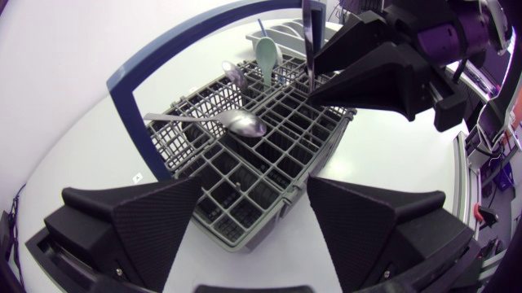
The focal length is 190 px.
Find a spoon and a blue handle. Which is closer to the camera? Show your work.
Spoon: at (234, 74), depth: about 16.5 cm
Blue handle: at (171, 43), depth: about 7.4 cm
Comparison: 7.4 < 16.5
Closer to the camera: blue handle
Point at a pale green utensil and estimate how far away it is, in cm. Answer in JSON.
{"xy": [265, 47], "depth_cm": 18.2}
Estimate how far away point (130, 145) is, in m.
0.307
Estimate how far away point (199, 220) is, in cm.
10.5
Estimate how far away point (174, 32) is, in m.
0.075
